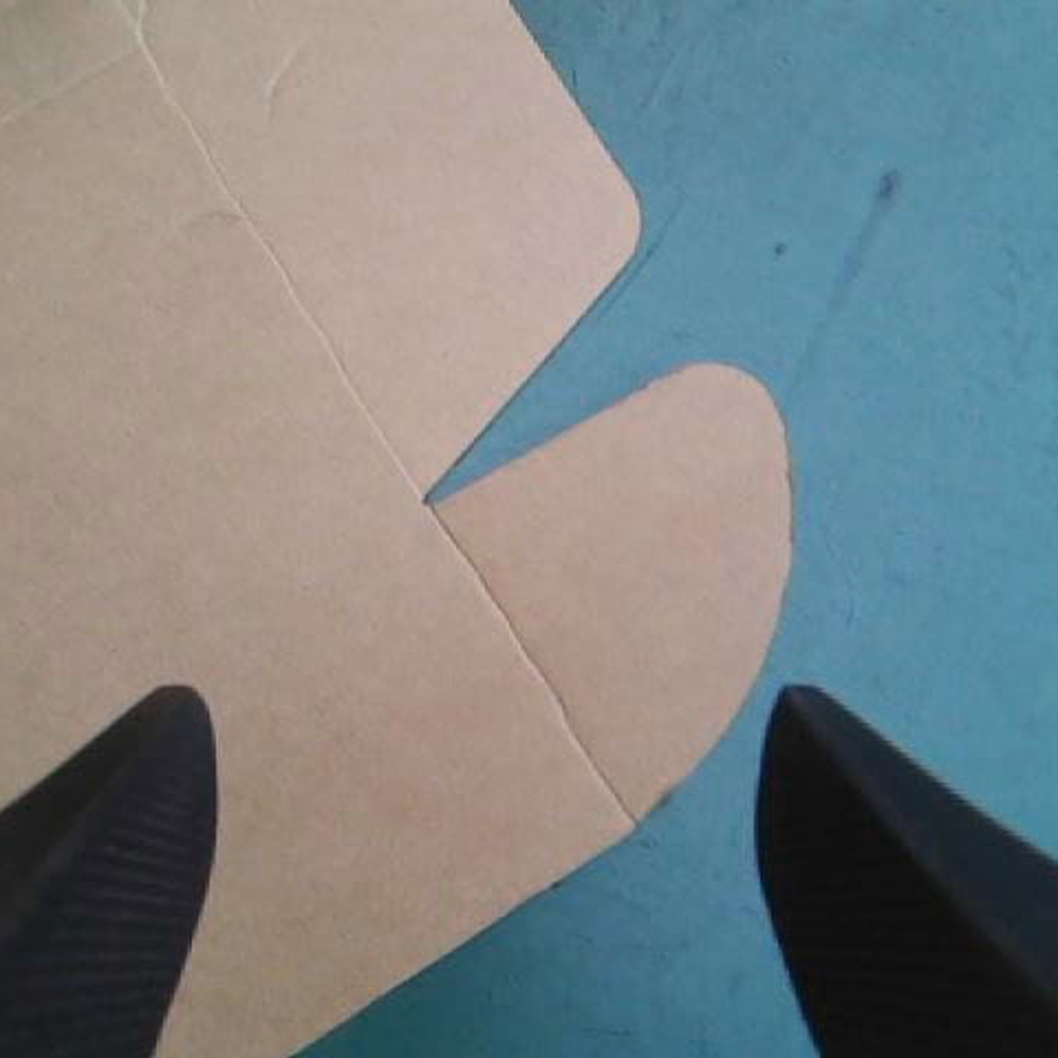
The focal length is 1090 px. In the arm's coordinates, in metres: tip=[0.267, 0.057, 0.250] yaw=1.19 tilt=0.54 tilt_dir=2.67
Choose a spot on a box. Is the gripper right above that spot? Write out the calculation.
Box: pixel (100, 397)
Where the gripper would land: (436, 712)
Gap right in the image ≈ -0.094 m
Gap up in the image ≈ 0.083 m
Image right, in the arm's axes = (cos(yaw), sin(yaw)) = (cos(1.19), sin(1.19)) = (0.372, 0.928)
Image up, in the arm's axes = (-sin(yaw), cos(yaw)) = (-0.928, 0.372)
Move = gap right · image right + gap up · image up = -0.094 · (0.372, 0.928) + 0.083 · (-0.928, 0.372) = (-0.112, -0.056) m
Target = tip + move = (0.267, 0.057) + (-0.112, -0.056) = (0.155, 0.001) m
Distance to move = √((-0.112)² + (-0.056)²) = 0.125 m
Lined up (within 0.02 m)? 0.125 ≥ 0.02, so no
